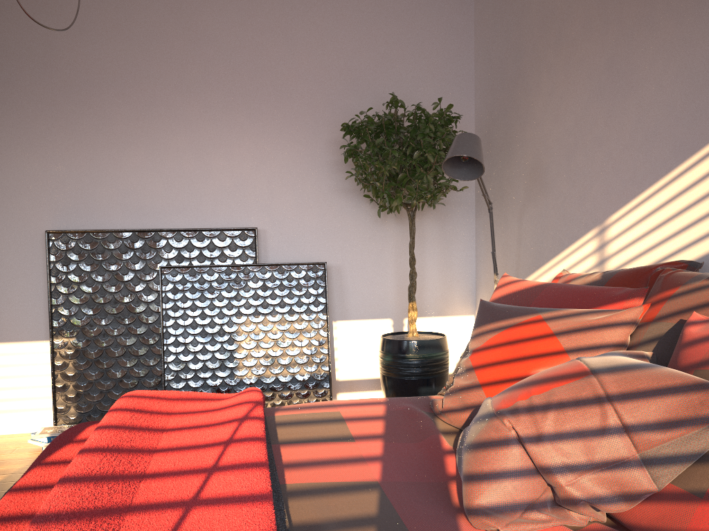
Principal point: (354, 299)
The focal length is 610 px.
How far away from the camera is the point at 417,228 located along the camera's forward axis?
4166mm

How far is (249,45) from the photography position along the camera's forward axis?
3872 millimetres

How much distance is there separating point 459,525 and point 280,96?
129 inches

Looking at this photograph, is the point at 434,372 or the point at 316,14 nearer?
the point at 434,372

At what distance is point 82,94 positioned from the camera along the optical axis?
371 centimetres

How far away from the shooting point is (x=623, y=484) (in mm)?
1218

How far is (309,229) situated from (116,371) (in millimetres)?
1491

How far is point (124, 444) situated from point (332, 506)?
1.82ft

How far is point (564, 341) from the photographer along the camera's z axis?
6.19ft

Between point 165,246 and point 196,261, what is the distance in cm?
21

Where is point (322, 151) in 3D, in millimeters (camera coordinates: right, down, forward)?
(-211, -965, 4009)

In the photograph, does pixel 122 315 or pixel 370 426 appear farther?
pixel 122 315

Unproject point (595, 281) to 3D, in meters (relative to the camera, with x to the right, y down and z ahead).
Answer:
(0.93, -0.07, 2.36)

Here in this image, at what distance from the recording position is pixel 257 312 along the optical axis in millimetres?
3809

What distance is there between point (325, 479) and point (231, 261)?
2575mm

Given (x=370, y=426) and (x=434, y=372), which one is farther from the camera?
(x=434, y=372)

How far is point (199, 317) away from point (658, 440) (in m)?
2.99

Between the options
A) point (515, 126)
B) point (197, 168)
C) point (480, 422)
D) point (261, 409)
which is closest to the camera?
point (480, 422)

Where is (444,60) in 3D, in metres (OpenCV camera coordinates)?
(0.60, -1.60, 4.11)

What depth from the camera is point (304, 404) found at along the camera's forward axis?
2.16 metres

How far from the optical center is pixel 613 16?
263 centimetres

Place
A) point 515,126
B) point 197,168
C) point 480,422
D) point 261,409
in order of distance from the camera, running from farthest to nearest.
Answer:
point 197,168 → point 515,126 → point 261,409 → point 480,422

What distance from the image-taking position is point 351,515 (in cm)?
129
